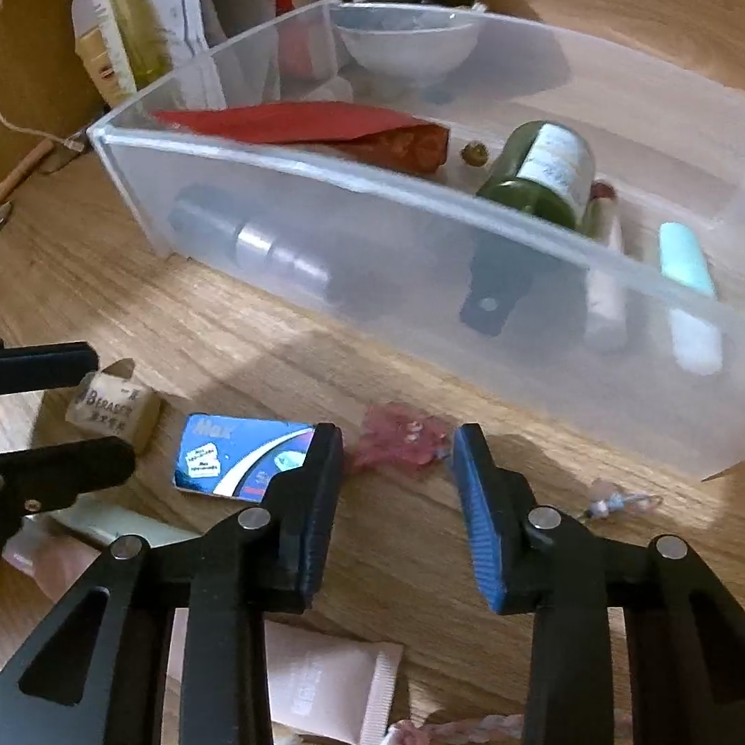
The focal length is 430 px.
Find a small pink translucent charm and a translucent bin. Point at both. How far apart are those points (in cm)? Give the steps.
Small pink translucent charm: pixel (399, 436), depth ~ 13.1 cm
Translucent bin: pixel (376, 248), depth ~ 10.4 cm
Offset in the image plane ~ 5.3 cm
Depth offset = 13.1 - 10.4 = 2.7 cm
Total distance = sqrt(offset in the image plane**2 + depth offset**2) = sqrt(5.3**2 + 2.7**2) = 5.9 cm
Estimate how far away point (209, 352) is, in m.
0.15
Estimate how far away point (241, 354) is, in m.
0.15
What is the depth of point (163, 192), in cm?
13.7
